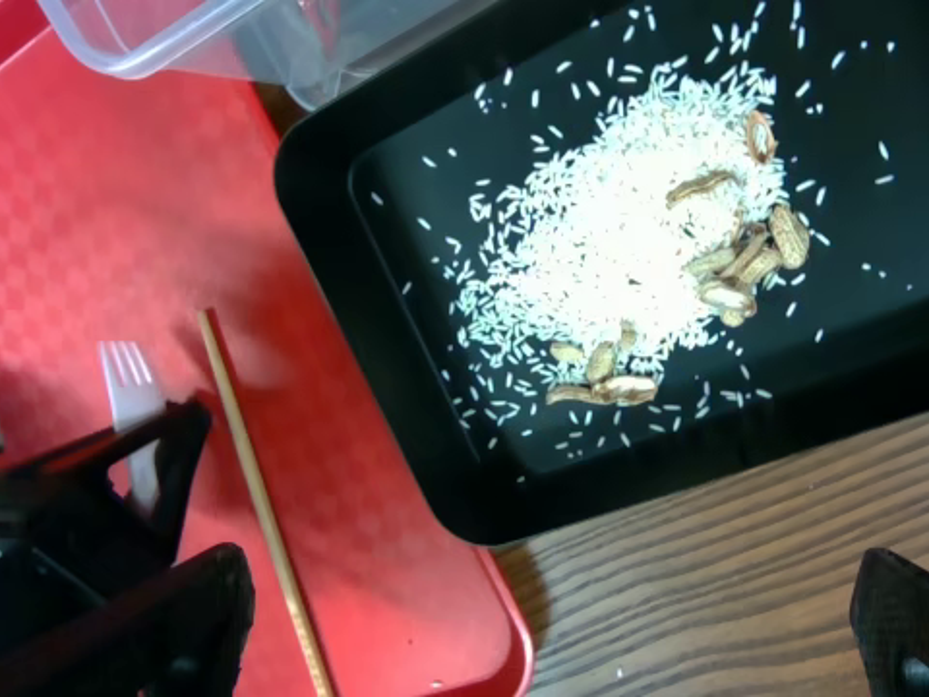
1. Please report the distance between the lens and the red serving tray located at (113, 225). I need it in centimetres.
31.0
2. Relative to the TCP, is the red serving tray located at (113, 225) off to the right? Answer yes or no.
No
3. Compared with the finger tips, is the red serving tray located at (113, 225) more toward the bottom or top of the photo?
Top
